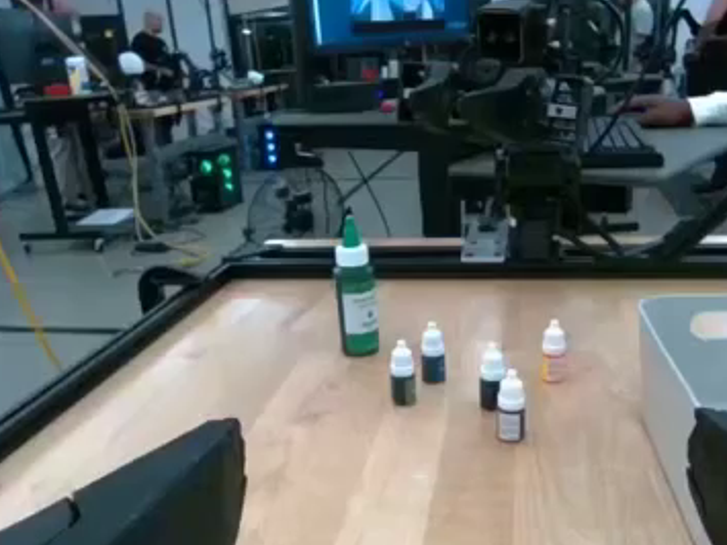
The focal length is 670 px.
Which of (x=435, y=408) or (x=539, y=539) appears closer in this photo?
(x=539, y=539)

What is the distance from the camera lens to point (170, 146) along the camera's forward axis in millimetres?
4538

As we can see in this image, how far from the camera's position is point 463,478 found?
0.397 metres

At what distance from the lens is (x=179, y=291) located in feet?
2.455

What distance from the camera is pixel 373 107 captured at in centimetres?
131.2

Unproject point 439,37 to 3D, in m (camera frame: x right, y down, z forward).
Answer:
(0.185, -0.561, 1.619)

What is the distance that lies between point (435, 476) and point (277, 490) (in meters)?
0.098

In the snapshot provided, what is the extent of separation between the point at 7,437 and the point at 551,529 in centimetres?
38.5

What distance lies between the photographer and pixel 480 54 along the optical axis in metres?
0.587

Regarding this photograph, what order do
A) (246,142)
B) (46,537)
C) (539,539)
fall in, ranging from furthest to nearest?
(246,142) → (539,539) → (46,537)

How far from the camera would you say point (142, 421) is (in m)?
0.504

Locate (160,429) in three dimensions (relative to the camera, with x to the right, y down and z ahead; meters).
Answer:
(-0.149, 0.116, 0.491)

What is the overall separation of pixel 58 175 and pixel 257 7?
1.780m

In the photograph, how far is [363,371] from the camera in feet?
1.808

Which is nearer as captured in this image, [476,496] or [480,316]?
[476,496]

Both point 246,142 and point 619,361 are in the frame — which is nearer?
point 619,361

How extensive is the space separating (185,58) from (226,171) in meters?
0.758

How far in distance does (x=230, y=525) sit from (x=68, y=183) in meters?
4.828

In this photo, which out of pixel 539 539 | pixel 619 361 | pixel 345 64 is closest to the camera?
pixel 539 539

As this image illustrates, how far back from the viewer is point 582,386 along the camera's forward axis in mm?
494

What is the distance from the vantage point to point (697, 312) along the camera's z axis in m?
0.413

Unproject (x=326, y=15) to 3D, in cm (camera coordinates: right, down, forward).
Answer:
(-6.5, -46.8, 124.6)

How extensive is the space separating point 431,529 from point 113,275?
145.96 inches
